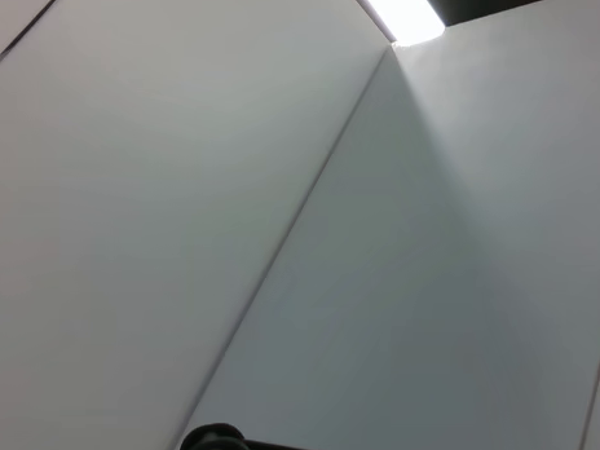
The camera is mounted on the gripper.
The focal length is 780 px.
Query: How far does point (x=547, y=207) lie from the point of view of this shot? A rough figure will do.
Result: 67 cm
Query: How far away does point (x=107, y=339) sit from the point where this was shot? A rough figure will do.
Result: 76 cm
Query: Estimate depth: point (x=449, y=246). A rough figure will do.
Result: 72 cm
Query: what is distance between point (x=449, y=246) and point (x=343, y=287)
A rough figure will do.
Result: 13 cm
Query: Report the depth value at point (x=47, y=354). A rough figure will do.
Result: 72 cm
